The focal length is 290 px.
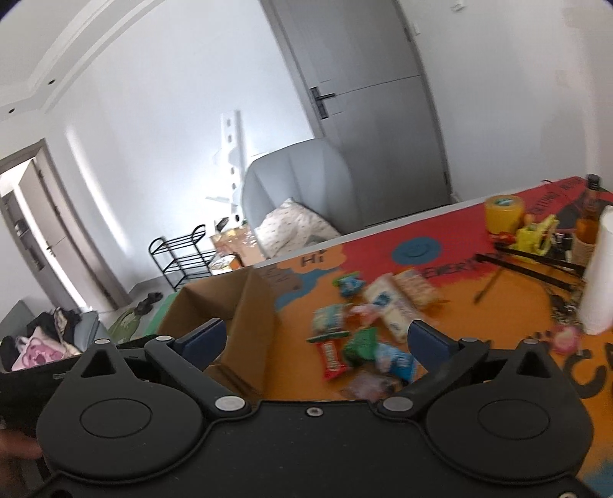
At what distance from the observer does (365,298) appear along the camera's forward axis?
0.434m

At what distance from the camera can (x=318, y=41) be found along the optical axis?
4.990 ft

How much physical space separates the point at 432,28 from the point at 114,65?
238.2 centimetres

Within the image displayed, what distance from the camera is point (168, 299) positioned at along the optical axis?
0.710m

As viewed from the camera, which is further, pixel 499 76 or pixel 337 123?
pixel 337 123

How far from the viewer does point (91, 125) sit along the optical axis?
1.817m

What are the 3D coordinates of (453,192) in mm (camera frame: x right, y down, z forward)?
(1044, -459, 1943)

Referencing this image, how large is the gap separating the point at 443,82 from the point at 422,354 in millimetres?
1758

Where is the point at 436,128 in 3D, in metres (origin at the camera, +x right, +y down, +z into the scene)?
(0.861, -0.880, 1.762)

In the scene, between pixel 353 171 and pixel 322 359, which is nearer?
pixel 322 359

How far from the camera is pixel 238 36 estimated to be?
1.509m

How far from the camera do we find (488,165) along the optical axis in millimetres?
1192

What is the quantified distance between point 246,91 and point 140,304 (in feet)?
6.964

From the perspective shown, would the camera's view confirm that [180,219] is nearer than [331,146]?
No

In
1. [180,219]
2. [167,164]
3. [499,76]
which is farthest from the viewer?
[180,219]

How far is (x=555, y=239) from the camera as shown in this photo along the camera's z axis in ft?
1.126

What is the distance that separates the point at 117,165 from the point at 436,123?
8.692 ft

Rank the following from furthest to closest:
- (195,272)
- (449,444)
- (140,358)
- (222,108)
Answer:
(195,272) → (222,108) → (140,358) → (449,444)

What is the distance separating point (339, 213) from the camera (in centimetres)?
112.2

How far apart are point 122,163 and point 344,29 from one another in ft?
6.833

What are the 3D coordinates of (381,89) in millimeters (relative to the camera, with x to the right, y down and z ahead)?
(447, -1103, 1667)

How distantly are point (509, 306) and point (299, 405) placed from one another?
0.379 meters

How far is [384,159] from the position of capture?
76.03 inches
